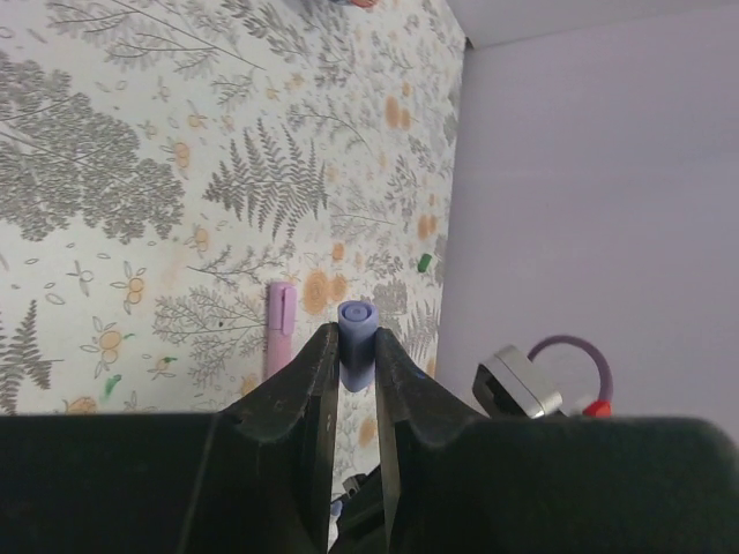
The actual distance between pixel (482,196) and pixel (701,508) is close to 81.4 cm.
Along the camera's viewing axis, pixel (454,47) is 74.5 cm out.
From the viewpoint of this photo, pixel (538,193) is 75.8 cm away.
